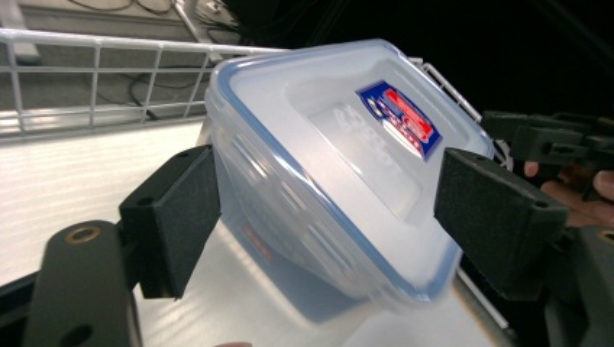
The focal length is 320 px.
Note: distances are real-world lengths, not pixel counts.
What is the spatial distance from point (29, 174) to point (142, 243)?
0.34 metres

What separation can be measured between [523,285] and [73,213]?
36.8 centimetres

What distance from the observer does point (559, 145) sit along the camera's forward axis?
225 mm

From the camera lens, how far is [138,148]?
0.39 metres

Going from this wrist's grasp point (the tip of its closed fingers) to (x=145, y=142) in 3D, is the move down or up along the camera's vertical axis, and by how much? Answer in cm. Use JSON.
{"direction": "up", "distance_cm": 3.6}

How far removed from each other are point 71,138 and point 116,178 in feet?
0.23

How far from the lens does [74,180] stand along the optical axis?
0.33 metres

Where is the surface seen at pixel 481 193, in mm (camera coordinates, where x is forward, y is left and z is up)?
(93, -52, -6)

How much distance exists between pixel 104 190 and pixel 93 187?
1.1cm

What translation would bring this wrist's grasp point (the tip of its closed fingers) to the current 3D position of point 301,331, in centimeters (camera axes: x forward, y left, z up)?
(25.1, 1.1, -18.6)

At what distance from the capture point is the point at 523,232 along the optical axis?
3.00 inches

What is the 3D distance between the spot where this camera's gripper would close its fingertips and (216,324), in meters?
0.27

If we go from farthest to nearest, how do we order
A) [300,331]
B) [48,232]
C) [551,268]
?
1. [300,331]
2. [48,232]
3. [551,268]

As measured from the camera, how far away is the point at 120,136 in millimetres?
387

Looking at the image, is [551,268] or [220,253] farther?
[220,253]

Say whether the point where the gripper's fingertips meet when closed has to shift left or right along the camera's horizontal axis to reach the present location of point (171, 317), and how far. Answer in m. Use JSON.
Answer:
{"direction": "left", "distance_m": 0.132}

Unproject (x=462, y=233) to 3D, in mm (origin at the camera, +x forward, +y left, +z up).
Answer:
(103, -51, -20)

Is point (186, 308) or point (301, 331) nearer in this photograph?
point (186, 308)

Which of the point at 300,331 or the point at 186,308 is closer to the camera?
the point at 186,308

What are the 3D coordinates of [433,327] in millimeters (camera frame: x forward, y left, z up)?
(469, -190, -231)

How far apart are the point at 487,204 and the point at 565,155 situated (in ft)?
0.65

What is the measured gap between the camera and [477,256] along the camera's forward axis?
0.10 m

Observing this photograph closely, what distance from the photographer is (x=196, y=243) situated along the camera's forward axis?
0.314 ft

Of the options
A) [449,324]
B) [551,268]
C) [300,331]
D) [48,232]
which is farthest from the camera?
[449,324]

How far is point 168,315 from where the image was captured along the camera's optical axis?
293 mm

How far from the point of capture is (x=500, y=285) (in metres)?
0.08

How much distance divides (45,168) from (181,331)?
21.9 cm
